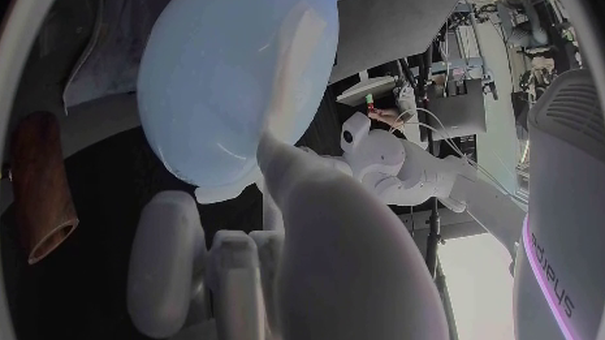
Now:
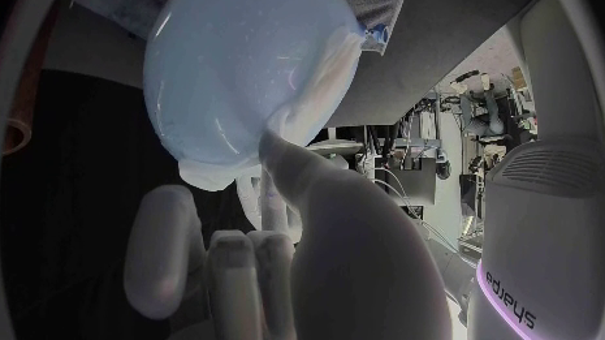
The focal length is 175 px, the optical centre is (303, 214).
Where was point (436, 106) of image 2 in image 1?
[471, 18]
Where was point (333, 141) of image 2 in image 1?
[367, 82]
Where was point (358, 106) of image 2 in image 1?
[378, 43]
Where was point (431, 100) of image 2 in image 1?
[464, 13]
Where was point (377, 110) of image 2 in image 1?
[401, 42]
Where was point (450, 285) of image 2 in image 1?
[501, 233]
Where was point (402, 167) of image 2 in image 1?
[446, 94]
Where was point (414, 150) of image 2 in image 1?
[456, 72]
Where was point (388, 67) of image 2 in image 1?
out of view
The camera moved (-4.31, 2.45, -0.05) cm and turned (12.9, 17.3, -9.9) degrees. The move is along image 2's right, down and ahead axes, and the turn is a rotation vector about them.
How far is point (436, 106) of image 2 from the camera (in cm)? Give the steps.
Same point in image 1: (471, 18)
Lens distortion: too large to triangulate
Depth: about 109.8 cm
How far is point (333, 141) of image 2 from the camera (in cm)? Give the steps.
Same point in image 1: (367, 82)
Lens distortion: too large to triangulate
Depth: about 156.6 cm
